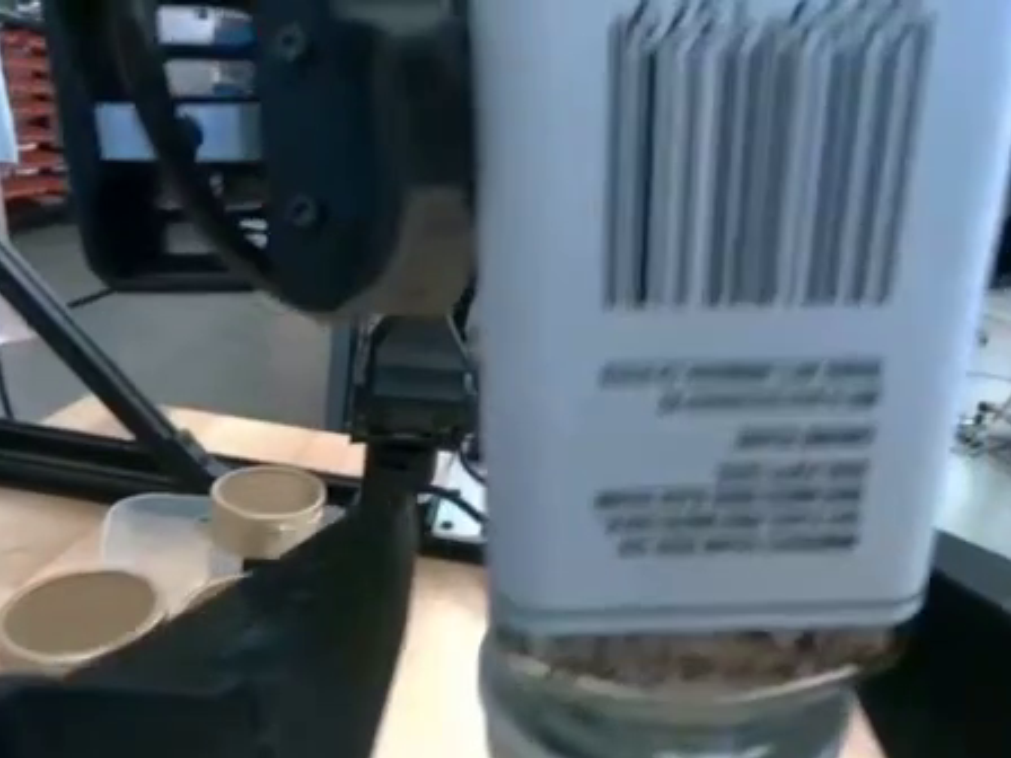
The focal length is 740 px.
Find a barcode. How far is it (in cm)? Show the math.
Location: (761, 104)
Opposite edges: (610, 155), (910, 155)
Span in pixels = 910 - 610 = 300 px
Actual span ≈ 2.4 cm
Distance from the camera = focal length · actual span / span in pixels = 740 · 2.4 / 300 = 5.9 cm
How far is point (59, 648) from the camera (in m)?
0.278
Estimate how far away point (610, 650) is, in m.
0.072
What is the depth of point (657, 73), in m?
0.056
